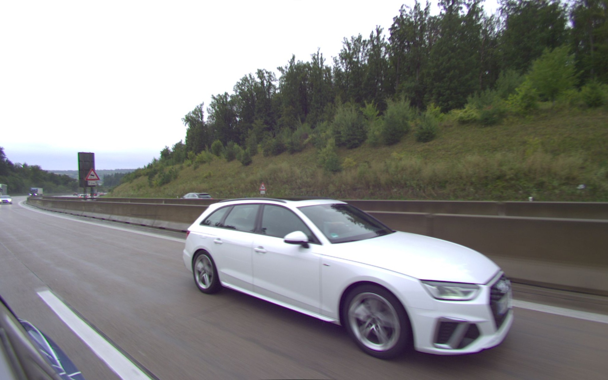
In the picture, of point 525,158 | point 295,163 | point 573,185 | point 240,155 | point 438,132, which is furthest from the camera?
point 240,155

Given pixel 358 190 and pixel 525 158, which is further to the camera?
pixel 358 190

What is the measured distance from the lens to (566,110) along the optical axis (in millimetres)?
30598

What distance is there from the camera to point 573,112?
29.8 m

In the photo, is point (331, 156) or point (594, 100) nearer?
point (594, 100)

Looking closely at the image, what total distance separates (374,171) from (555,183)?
15.3 metres

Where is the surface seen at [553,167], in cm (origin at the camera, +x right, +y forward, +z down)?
(1917, 2381, -152)

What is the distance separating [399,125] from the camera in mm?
41503

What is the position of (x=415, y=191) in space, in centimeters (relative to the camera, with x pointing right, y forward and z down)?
(1093, 2960, 20)

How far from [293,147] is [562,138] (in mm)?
36139

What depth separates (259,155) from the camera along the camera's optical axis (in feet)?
210

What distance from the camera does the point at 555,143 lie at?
88.6 ft

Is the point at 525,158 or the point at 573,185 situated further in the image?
the point at 525,158

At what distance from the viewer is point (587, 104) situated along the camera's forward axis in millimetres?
29722

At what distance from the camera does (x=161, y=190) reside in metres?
75.5

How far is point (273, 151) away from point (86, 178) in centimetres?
3388

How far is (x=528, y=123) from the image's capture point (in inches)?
1241

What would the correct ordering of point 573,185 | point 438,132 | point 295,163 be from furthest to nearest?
point 295,163 > point 438,132 > point 573,185

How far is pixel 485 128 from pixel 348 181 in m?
15.7

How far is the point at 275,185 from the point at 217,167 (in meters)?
30.5

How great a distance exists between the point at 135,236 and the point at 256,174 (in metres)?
41.4

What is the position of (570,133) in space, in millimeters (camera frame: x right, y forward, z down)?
(23483, 27367, -4630)

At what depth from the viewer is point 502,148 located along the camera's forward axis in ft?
97.7
